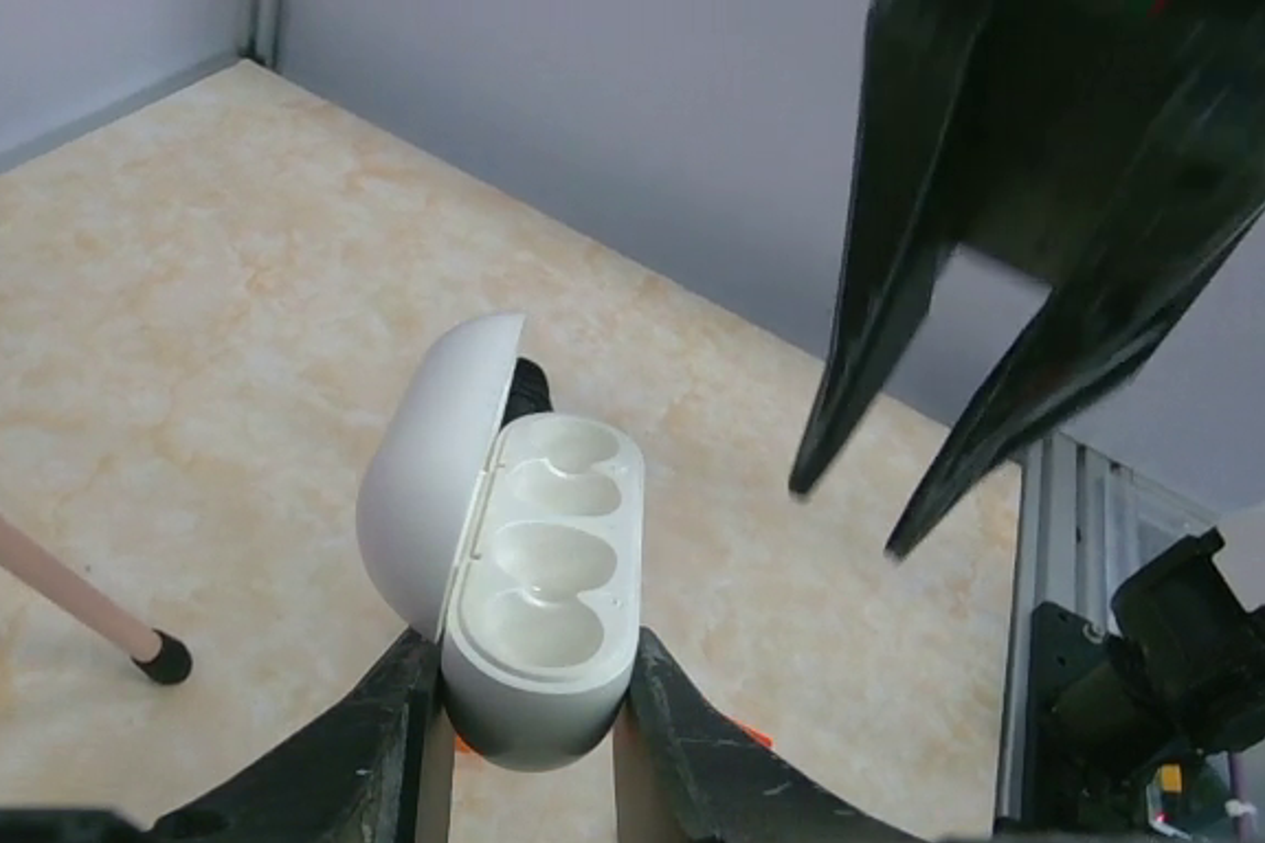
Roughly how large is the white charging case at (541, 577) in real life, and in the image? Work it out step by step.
Real size ≈ 5.3 cm
Edges: (420, 365), (616, 708)
Size in the image = √((616 − 420)² + (708 − 365)²) = 395 px
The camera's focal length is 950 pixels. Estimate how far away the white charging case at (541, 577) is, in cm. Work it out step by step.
Distance from the camera = focal length × real size / size in the image = 950 × 5.3 / 395 = 12.7 cm
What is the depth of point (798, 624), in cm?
55.4
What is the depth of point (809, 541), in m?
0.603
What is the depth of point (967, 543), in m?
0.649
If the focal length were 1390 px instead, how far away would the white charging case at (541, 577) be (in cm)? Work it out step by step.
Distance from the camera = focal length × real size / size in the image = 1390 × 5.3 / 395 = 18.7 cm
